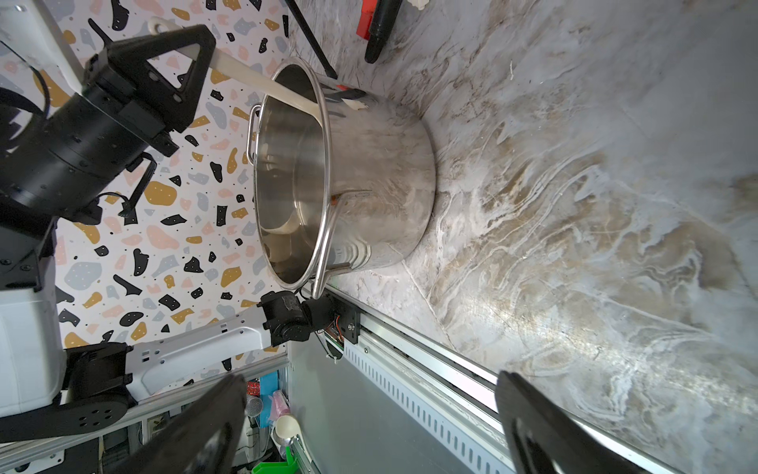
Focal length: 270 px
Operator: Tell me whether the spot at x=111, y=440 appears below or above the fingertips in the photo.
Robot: The spot at x=111, y=440 appears below the fingertips in the photo.
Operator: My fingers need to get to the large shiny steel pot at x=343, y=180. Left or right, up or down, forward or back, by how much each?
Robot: Roughly 31 millimeters to the left, 19 millimeters up and 185 millimeters forward.
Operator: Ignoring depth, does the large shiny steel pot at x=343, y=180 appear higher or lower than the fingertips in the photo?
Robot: The large shiny steel pot at x=343, y=180 is higher in the photo.
